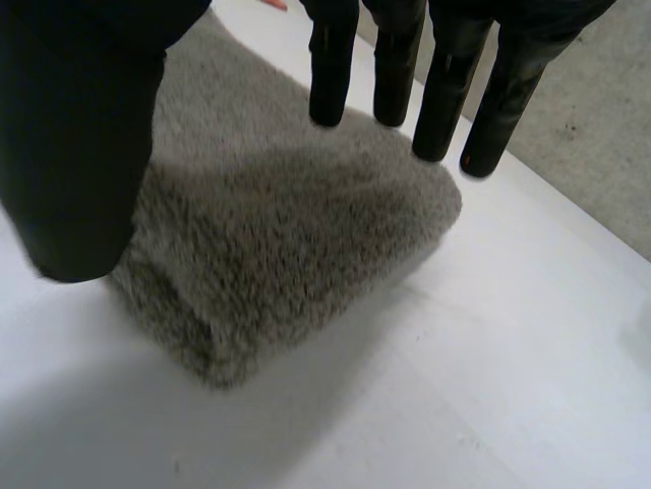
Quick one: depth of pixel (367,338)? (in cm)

Somewhere near 17.3 centimeters.

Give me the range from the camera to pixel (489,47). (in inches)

It's roughly 24.0 inches from the lens.

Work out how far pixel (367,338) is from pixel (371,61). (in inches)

approx 21.0 inches

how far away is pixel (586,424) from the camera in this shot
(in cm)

Close to 20.4 centimeters.

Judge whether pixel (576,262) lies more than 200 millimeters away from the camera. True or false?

True

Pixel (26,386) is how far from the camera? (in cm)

Looks like 10.2 centimeters.

